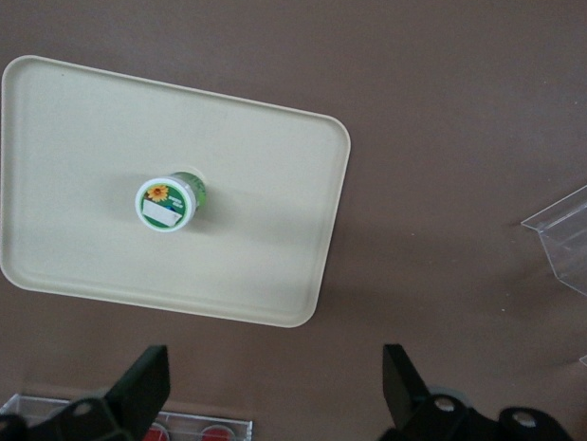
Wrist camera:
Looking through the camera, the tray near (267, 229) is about 452 millimetres away.
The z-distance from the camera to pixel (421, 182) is 450 millimetres.
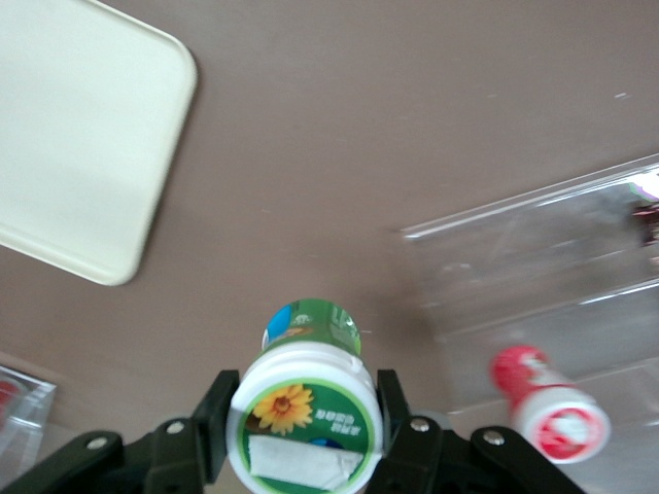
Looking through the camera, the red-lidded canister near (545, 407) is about 278 millimetres away.
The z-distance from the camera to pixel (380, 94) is 383 millimetres.
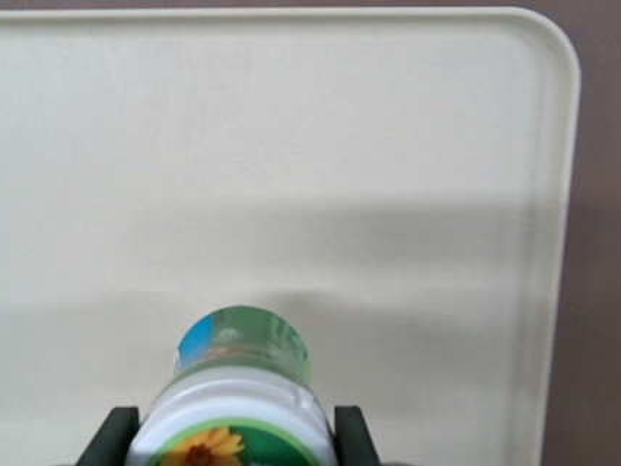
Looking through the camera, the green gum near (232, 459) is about 126 millimetres away.
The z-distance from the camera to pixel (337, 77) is 262 millimetres.
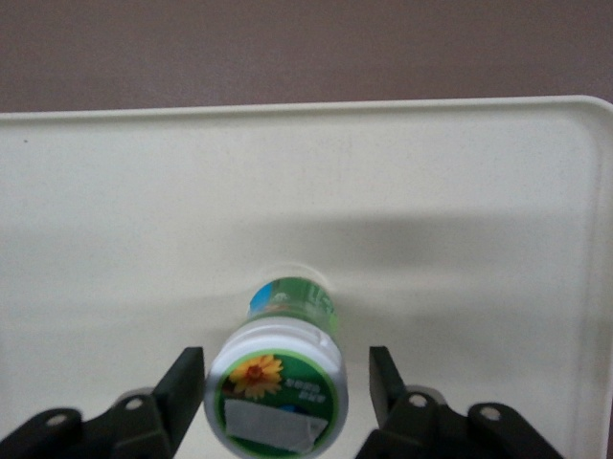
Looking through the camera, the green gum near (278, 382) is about 130 millimetres away.
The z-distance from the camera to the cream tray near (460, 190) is 206 millimetres.
